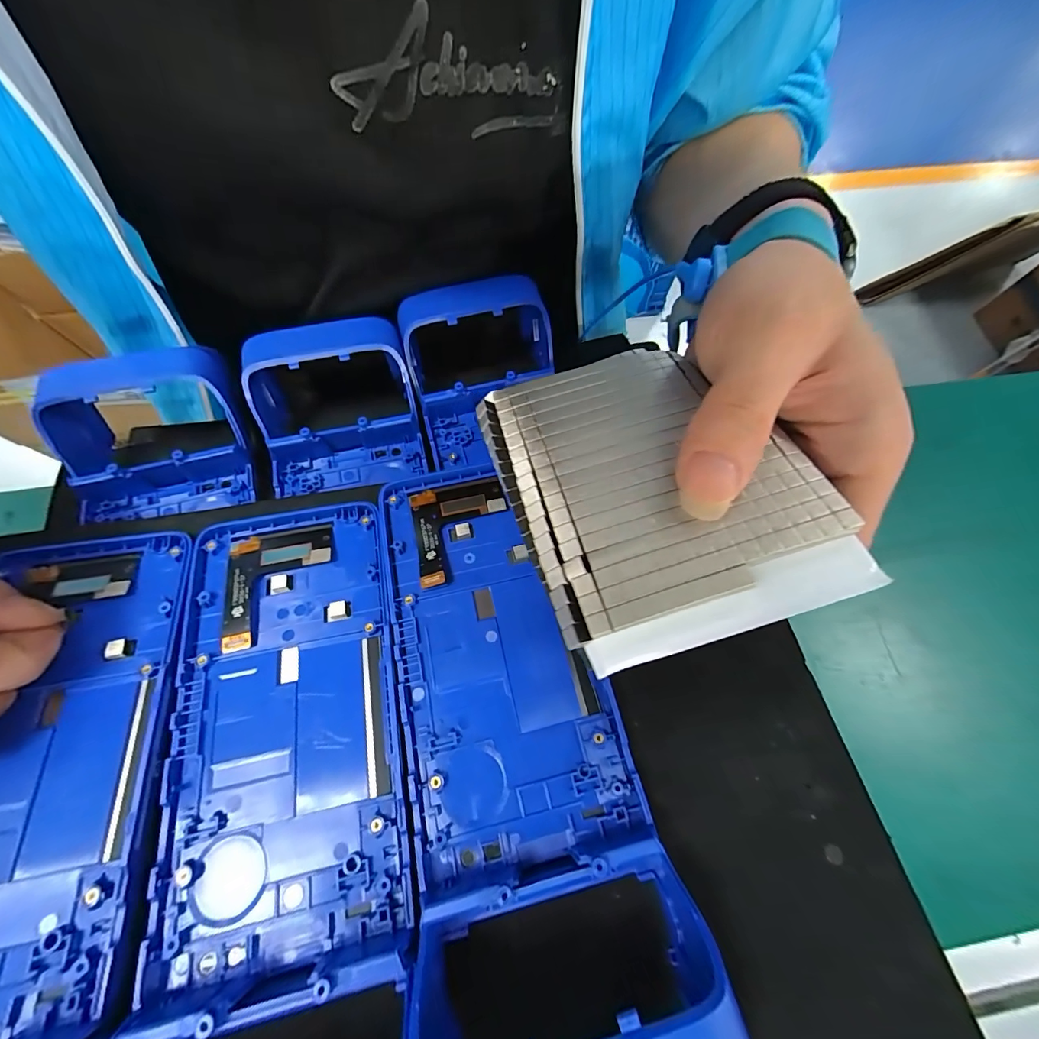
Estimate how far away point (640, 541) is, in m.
0.14
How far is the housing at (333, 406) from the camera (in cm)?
23.5
